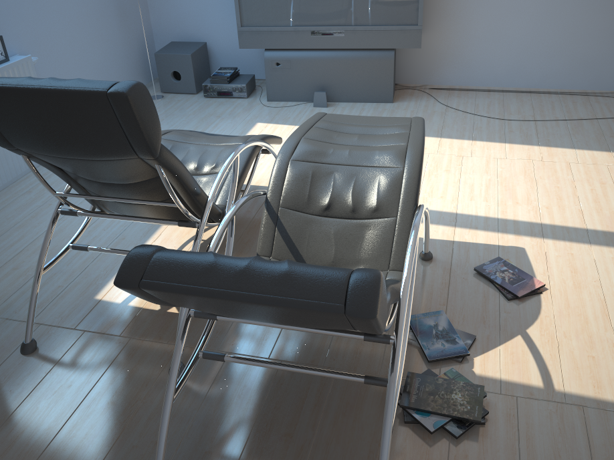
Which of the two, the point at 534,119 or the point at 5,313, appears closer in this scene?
the point at 5,313

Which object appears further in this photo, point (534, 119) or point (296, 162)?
point (534, 119)

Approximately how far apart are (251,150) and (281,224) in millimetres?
767

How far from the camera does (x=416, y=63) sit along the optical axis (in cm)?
576

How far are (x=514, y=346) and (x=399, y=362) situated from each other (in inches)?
37.3

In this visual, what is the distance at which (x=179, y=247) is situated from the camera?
3.51 meters

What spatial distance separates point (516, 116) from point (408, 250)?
3431 mm

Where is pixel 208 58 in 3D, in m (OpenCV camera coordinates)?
(-1.03, -1.80, 6.22)

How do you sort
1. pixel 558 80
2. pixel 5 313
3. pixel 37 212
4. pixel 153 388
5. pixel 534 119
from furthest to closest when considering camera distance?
pixel 558 80, pixel 534 119, pixel 37 212, pixel 5 313, pixel 153 388

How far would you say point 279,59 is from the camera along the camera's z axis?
553cm

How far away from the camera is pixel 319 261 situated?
8.78ft

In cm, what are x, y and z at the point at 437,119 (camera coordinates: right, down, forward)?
(113, -96, 512)

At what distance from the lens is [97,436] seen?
7.66ft

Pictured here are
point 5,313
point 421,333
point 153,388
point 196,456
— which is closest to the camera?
point 196,456

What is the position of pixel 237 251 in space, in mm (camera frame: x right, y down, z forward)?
(-405, 126, 3445)

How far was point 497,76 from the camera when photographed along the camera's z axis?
18.5 feet

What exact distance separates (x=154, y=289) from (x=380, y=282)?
612mm

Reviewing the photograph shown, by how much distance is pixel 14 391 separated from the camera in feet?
8.43

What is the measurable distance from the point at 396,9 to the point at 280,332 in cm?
349

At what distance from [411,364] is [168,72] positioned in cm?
445

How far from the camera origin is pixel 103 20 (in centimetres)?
548

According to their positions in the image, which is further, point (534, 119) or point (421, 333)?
point (534, 119)

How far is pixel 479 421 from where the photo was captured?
223 cm
